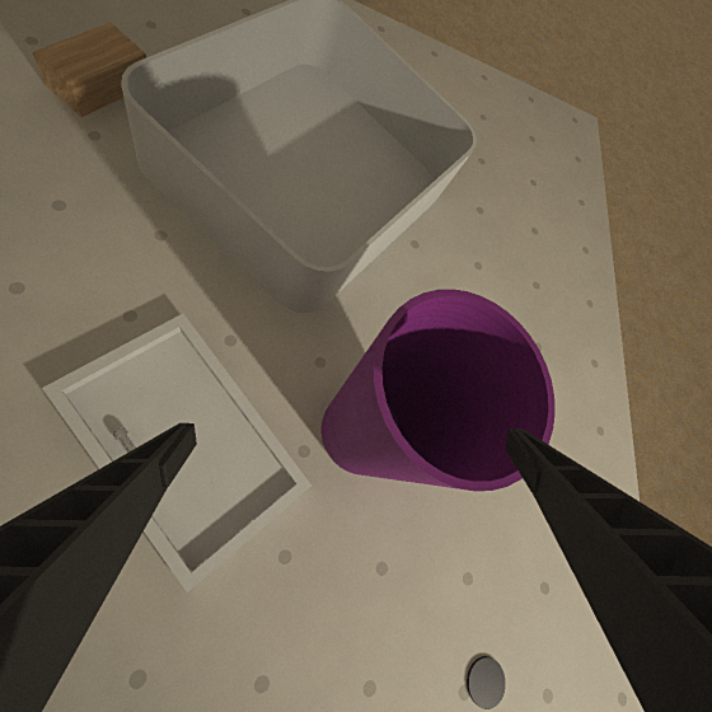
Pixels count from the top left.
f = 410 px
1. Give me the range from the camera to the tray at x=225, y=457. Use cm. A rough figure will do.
22 cm
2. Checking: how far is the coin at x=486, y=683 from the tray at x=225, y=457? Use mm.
185 mm
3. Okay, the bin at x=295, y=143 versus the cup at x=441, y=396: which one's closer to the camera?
The cup
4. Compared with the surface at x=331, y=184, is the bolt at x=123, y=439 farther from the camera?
No
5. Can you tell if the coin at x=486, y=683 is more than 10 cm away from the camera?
Yes
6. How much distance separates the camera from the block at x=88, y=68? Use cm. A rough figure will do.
24 cm
